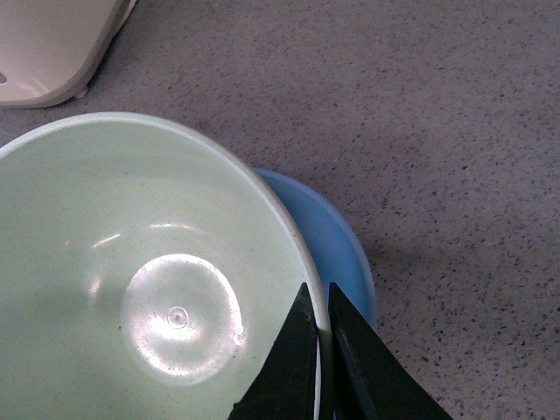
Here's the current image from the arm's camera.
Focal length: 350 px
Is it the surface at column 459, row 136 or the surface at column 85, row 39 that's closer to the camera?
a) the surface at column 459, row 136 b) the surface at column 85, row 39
a) the surface at column 459, row 136
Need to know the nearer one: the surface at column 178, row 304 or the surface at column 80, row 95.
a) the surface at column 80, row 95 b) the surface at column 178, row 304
b) the surface at column 178, row 304
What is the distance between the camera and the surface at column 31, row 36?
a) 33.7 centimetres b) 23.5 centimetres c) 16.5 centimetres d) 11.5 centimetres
b) 23.5 centimetres
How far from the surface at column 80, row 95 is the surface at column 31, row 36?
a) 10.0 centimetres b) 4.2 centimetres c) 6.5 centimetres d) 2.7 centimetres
c) 6.5 centimetres
